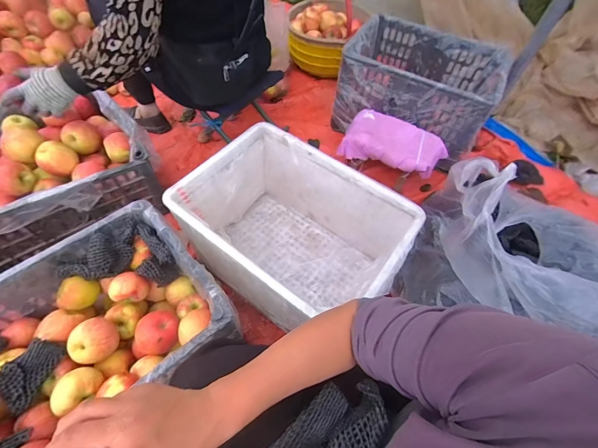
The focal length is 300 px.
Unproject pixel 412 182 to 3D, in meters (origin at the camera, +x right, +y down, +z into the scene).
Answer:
(0.423, -0.157, 1.133)

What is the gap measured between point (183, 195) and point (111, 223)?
6.11 inches

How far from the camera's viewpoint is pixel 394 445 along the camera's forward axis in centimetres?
26.3

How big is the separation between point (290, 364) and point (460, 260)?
17.05 inches

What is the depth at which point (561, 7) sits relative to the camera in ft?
3.092

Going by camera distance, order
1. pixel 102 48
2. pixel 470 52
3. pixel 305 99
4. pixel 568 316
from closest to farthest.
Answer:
pixel 568 316 < pixel 102 48 < pixel 470 52 < pixel 305 99

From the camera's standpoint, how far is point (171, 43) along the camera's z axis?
74.1 cm

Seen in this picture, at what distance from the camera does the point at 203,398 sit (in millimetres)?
291

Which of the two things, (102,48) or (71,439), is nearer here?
(71,439)

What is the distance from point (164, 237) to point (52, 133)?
46.3 centimetres

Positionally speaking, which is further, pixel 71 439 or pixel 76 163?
pixel 76 163

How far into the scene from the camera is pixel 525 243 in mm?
751

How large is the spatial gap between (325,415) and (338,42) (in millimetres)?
1304

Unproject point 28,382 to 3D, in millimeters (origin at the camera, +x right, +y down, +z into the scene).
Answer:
(-465, 274, 522)

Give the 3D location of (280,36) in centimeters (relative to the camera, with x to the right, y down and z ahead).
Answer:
(-7.5, -75.3, 121.5)

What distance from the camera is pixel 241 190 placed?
859 millimetres

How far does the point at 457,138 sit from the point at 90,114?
1.134 meters

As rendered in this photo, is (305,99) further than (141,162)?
Yes

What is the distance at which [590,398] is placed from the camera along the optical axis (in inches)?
6.34

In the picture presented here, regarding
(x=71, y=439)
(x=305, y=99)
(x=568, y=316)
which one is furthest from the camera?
(x=305, y=99)

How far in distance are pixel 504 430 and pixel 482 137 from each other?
137.7 centimetres

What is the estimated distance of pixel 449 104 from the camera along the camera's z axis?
3.094ft

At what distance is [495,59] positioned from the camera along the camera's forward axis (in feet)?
3.430
